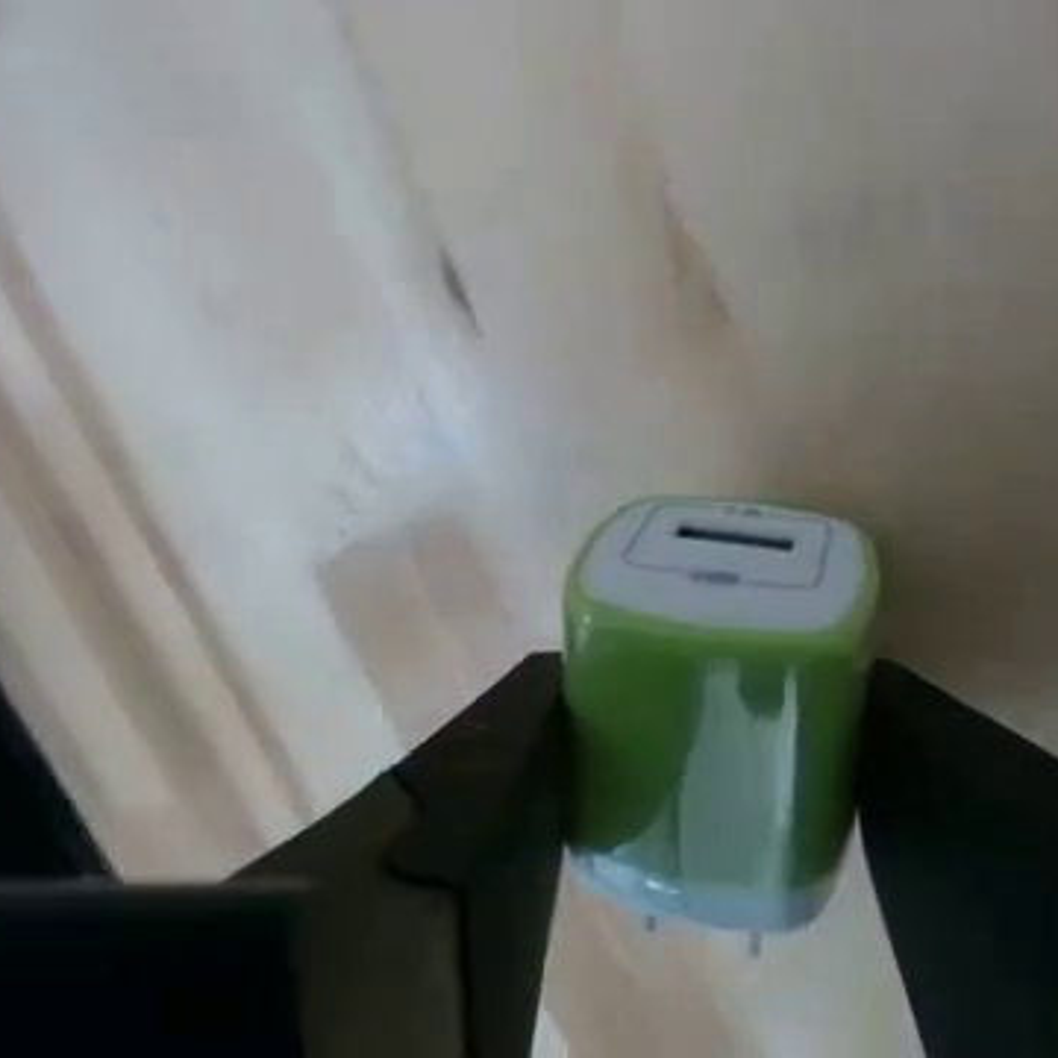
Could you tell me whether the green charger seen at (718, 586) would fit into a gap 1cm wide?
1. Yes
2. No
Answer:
2
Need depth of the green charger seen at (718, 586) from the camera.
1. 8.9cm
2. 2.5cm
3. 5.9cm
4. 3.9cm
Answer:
1
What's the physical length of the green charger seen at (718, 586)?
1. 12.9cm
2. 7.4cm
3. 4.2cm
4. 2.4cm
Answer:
3
